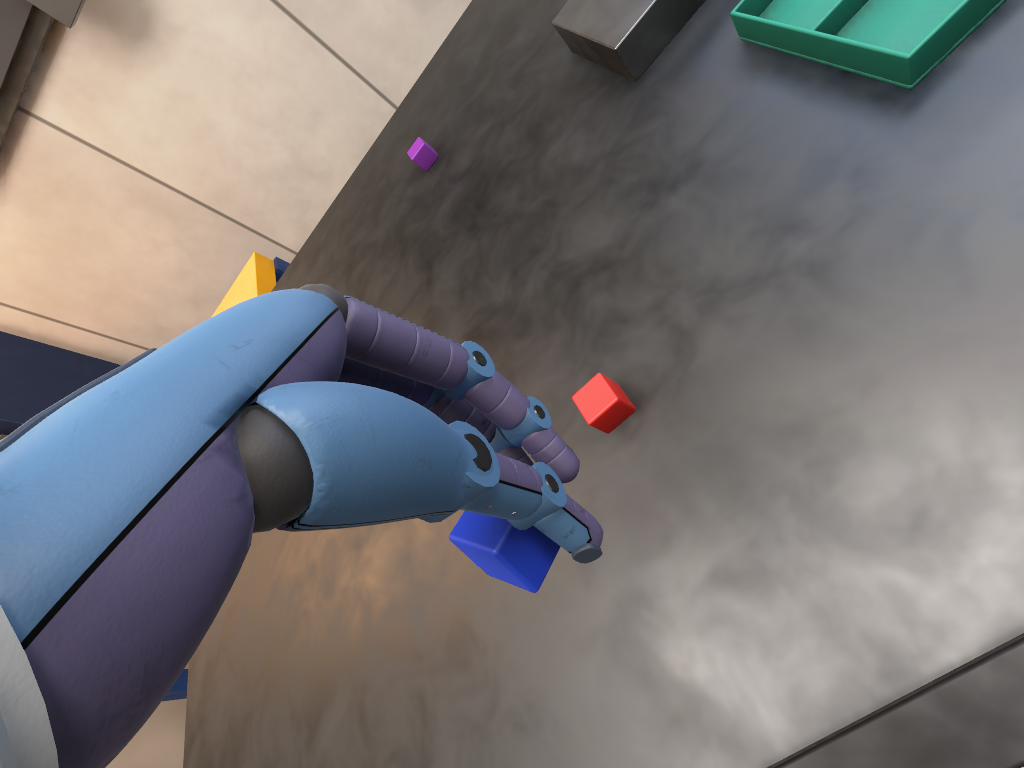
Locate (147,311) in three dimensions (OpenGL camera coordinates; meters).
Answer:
(-1.242, 0.247, -1.646)

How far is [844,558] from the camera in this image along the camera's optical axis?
0.784ft

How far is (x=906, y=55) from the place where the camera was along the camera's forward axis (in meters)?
0.271

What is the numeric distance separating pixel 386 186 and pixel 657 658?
2.346 feet

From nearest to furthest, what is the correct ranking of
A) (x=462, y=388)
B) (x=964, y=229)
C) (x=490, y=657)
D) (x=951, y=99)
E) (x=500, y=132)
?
(x=462, y=388) < (x=964, y=229) < (x=951, y=99) < (x=490, y=657) < (x=500, y=132)

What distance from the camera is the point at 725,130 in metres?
0.366

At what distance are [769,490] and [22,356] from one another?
79.08 inches

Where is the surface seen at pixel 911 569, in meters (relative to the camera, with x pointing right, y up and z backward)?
(0.183, -0.085, -0.222)

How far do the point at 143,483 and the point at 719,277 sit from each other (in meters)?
0.340

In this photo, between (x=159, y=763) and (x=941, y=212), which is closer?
(x=941, y=212)

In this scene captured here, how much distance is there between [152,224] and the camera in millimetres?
1480

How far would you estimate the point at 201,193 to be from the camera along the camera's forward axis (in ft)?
4.838

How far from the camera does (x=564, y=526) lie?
16.1 centimetres

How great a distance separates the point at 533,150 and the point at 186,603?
1.779 feet

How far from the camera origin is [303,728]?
1.532 ft

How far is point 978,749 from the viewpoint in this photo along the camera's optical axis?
7.12 inches

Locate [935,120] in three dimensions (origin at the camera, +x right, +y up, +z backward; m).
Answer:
(0.241, 0.150, -0.274)

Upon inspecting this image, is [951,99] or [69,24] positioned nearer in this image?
[951,99]

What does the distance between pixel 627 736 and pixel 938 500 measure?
0.205 metres

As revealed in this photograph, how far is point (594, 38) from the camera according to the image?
0.445 metres

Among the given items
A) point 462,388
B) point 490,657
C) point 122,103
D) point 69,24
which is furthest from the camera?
point 122,103

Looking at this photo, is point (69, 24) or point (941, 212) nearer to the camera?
point (941, 212)

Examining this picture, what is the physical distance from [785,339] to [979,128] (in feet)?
0.472
